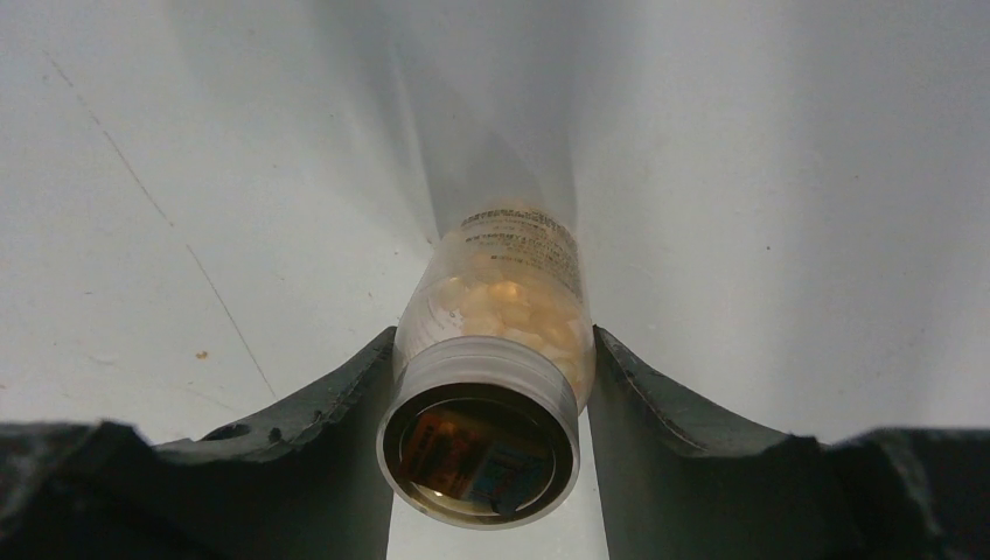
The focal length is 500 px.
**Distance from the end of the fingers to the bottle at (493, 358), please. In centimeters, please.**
roughly 4.5 cm

